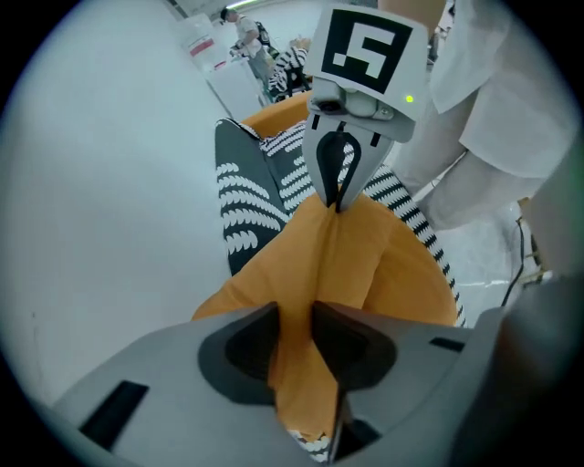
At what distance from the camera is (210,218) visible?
0.949 ft

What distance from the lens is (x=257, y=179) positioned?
1.572 ft

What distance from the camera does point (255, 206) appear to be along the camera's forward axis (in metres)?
0.380

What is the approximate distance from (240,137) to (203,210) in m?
0.490

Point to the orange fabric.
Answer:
[366,256]

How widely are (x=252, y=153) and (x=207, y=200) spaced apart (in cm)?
38.3

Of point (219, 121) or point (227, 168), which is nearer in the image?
point (227, 168)

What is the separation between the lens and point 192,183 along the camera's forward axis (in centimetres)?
27.8

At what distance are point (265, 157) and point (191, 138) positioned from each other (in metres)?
0.446

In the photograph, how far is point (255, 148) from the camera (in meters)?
0.634

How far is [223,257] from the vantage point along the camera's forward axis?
273mm

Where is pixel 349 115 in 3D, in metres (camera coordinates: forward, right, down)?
(0.096, 0.052, -0.107)

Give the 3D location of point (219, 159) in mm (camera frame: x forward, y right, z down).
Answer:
(400, -243, -254)

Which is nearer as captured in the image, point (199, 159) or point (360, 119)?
point (360, 119)

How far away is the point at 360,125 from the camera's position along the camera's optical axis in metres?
0.096

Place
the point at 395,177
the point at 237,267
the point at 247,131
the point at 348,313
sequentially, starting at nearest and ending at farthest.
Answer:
the point at 348,313
the point at 237,267
the point at 395,177
the point at 247,131

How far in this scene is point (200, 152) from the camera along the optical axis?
0.340m

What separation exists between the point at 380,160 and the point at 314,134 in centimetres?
7.3
